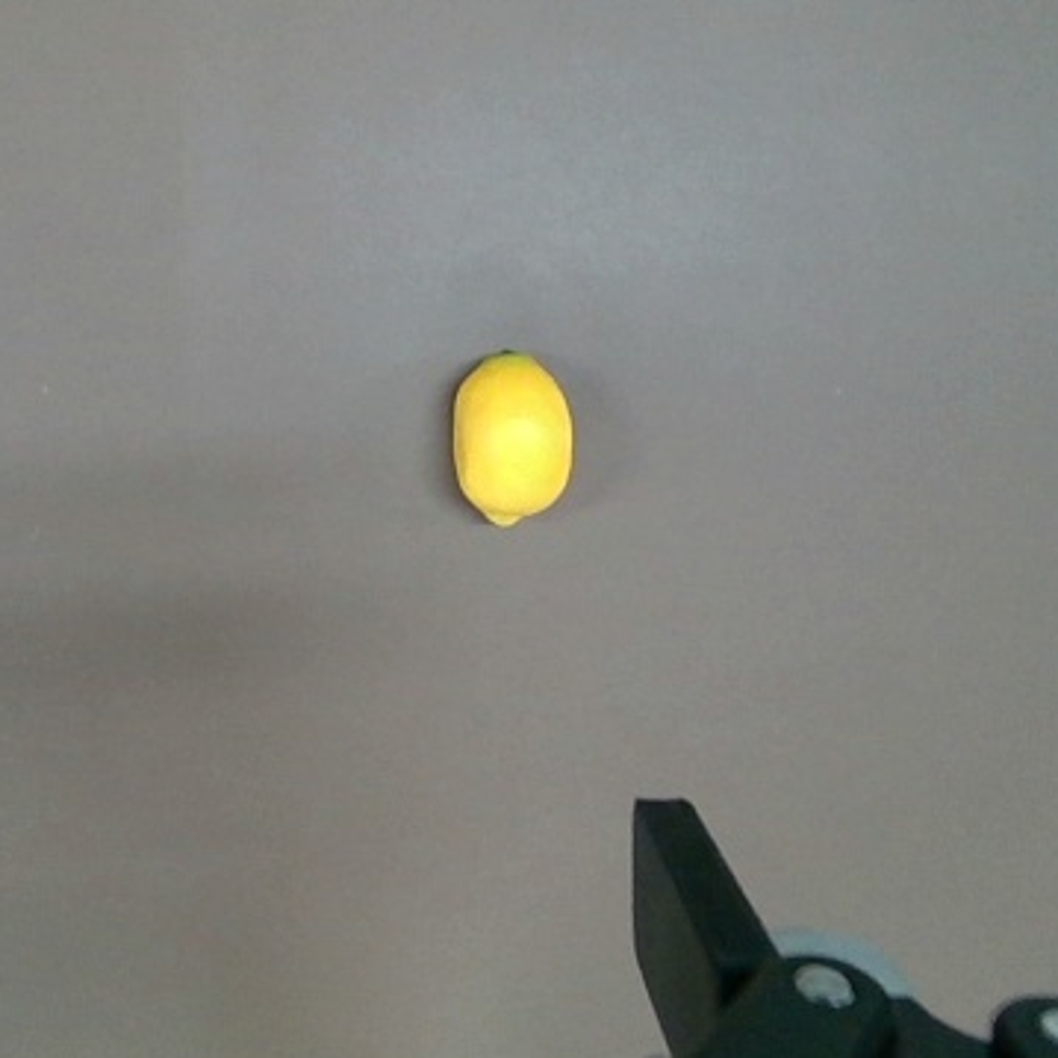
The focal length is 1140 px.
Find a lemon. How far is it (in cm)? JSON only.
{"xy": [508, 437], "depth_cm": 58.4}
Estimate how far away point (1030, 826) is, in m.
0.66
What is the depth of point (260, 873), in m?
0.66
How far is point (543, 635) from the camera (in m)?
0.65
